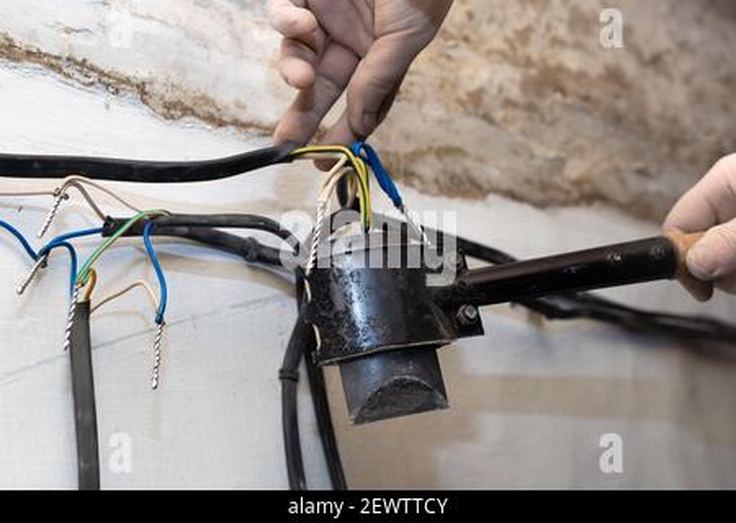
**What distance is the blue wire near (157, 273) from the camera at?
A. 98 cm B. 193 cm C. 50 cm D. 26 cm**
A

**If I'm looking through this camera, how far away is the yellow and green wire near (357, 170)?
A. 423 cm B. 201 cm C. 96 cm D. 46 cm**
C

